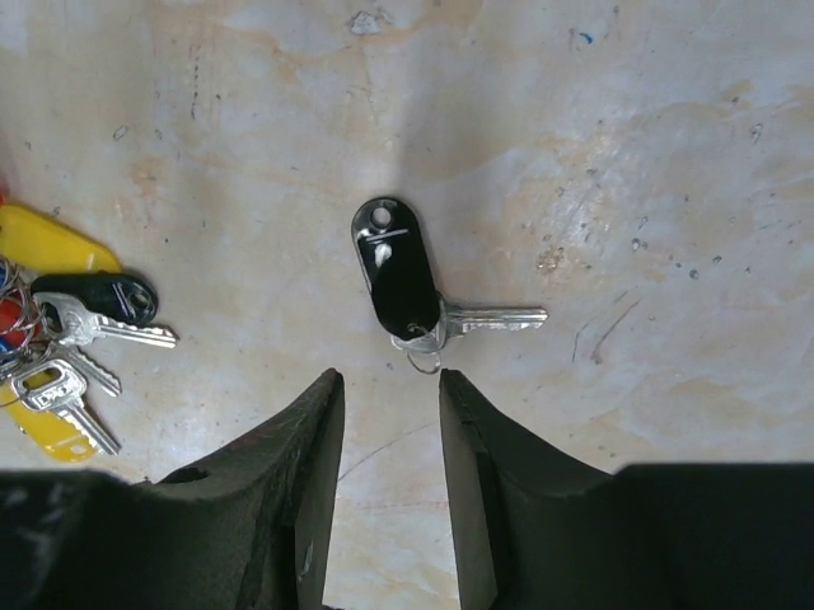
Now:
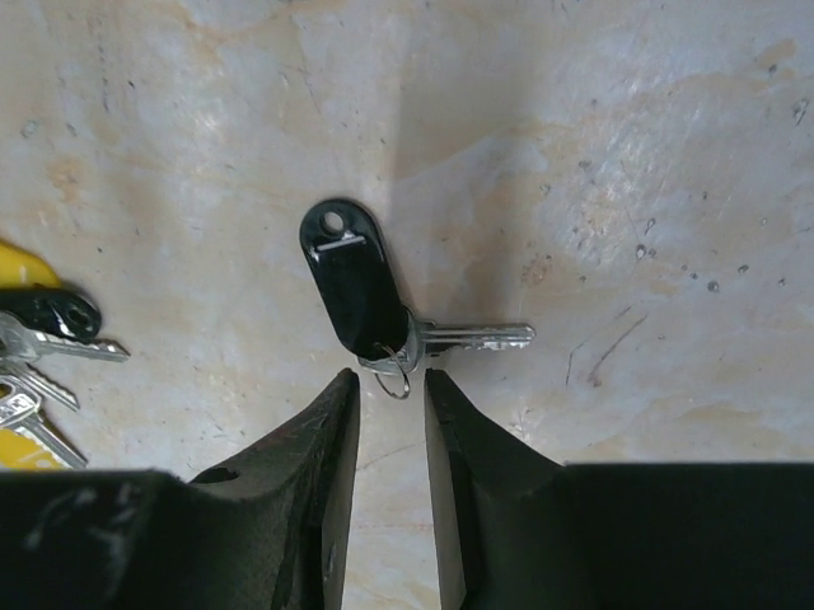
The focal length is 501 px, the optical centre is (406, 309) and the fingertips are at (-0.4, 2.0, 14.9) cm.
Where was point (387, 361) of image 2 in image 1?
[419, 340]
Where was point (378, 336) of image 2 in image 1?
[413, 317]
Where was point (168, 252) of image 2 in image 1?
[229, 242]
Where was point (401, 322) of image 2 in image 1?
[434, 305]
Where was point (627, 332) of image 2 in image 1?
[624, 314]
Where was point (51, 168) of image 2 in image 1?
[134, 166]
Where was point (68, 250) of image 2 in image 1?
[136, 240]
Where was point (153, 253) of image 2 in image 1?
[215, 243]
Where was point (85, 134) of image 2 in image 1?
[170, 137]
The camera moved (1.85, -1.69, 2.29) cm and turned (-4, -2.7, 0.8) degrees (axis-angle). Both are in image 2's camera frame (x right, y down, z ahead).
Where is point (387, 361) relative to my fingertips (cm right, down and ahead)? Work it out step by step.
In image 1: (419, 340)
Lens distortion: small
With the camera's turn undone = (419, 340) rotated by (4, 2.7, -0.8) degrees = (443, 305)
Parallax in x = 443 − 387 = 56 px
Pixels from centre = 443 − 406 = 37 px
Depth = (focal length × move right − pixels from centre × move ahead) ÷ parallax = (501 × 1.85 − 37 × 2.29) ÷ 56 = (926.85 − 84.73) ÷ 56 = 842.12 ÷ 56 = 15.0 cm
Right of the camera = (x − centre x) × depth ÷ focal length = (387 − 406) × 15.0 ÷ 501 = -0.6 cm
Down from the camera = (y − centre y) × depth ÷ focal length = (361 − 309) × 15.0 ÷ 501 = 1.6 cm
From the fingertips = (right, down, depth) − fingertips = (-0.6, 1.6, 15.0) − (-0.4, 2.0, 14.9) = (-0.2, -0.4, 0.1) cm
Would the fingertips close on that exact spot? yes
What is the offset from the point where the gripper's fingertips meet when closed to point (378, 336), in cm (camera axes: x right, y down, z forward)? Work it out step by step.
In image 1: (413, 317)
Lens distortion: small
With the camera's turn undone = (413, 317) rotated by (4, 2.7, -0.8) degrees = (437, 282)
Parallax in x = 437 − 378 = 59 px
Pixels from centre = 437 − 406 = 31 px
Depth = (focal length × move right − pixels from centre × move ahead) ÷ parallax = (501 × 1.85 − 31 × 2.29) ÷ 59 = (926.85 − 70.99) ÷ 59 = 855.86 ÷ 59 = 14.5 cm
Right of the camera = (x − centre x) × depth ÷ focal length = (378 − 406) × 14.5 ÷ 501 = -0.8 cm
Down from the camera = (y − centre y) × depth ÷ focal length = (336 − 309) × 14.5 ÷ 501 = 0.8 cm
From the fingertips = (right, down, depth) − fingertips = (-0.8, 0.8, 14.5) − (-0.4, 2.0, 14.9) = (-0.4, -1.2, -0.4) cm
Would the fingertips close on that exact spot? maybe
